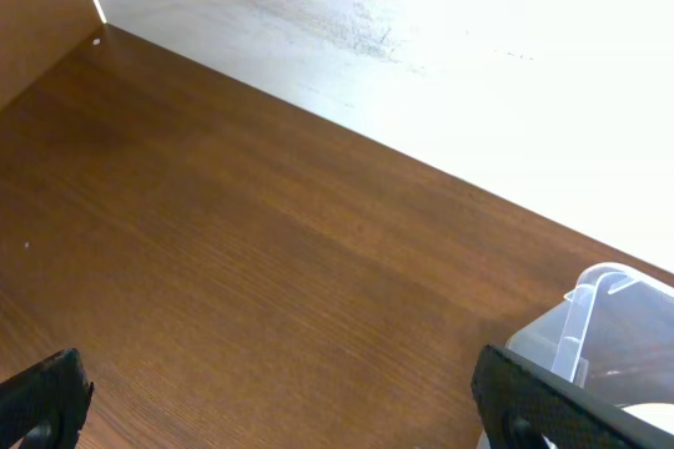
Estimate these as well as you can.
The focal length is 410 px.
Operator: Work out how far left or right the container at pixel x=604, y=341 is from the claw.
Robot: 28.5cm right
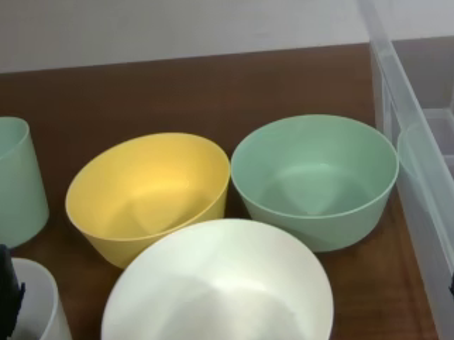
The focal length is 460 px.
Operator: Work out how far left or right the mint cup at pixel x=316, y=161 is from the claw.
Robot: 6.3cm right
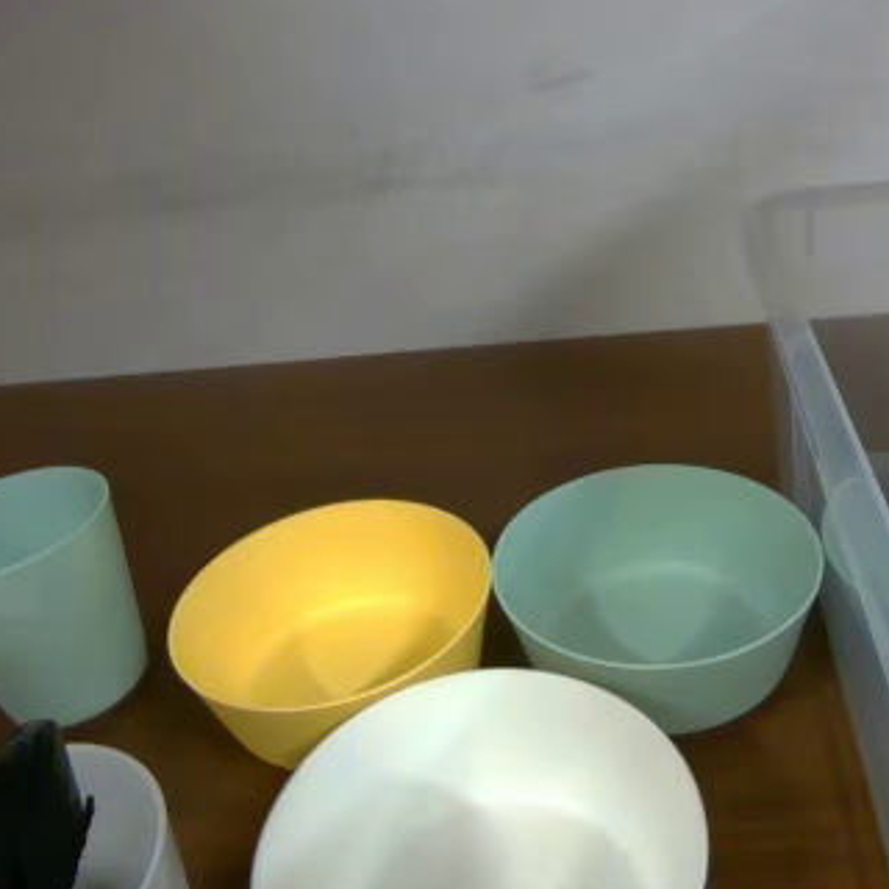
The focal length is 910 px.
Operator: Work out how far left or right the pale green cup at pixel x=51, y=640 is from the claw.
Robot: 17.1cm left
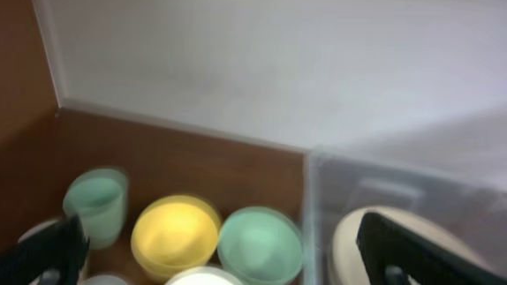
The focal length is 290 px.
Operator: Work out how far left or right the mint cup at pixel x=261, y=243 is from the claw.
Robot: 5.6cm right
